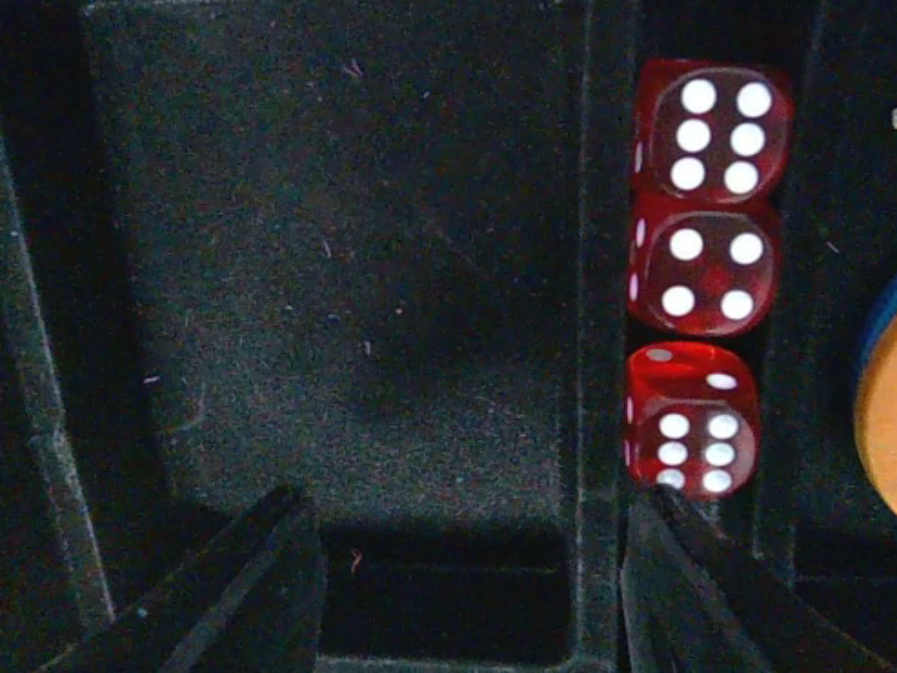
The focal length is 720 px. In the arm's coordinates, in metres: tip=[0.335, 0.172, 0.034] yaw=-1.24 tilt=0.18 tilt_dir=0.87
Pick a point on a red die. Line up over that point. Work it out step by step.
Red die: pixel (690, 415)
Where the gripper would land: (482, 450)
Offset right in the image ~ 0.028 m
Offset up in the image ~ 0.016 m
Image right, in the arm's axes = (cos(yaw), sin(yaw)) = (cos(-1.24), sin(-1.24)) = (0.325, -0.946)
Image up, in the arm's axes = (-sin(yaw), cos(yaw)) = (0.946, 0.325)
Move = offset right * image right + offset up * image up = 0.028 * (0.325, -0.946) + 0.016 * (0.946, 0.325) = (0.024, -0.021) m
Target = tip + move = (0.335, 0.172) + (0.024, -0.021) = (0.359, 0.151) m
Distance to move = sqrt(0.024**2 + (-0.021)**2) = 0.032 m
Lined up to begin with (within 0.02 m)? 0.032 >= 0.02, so no
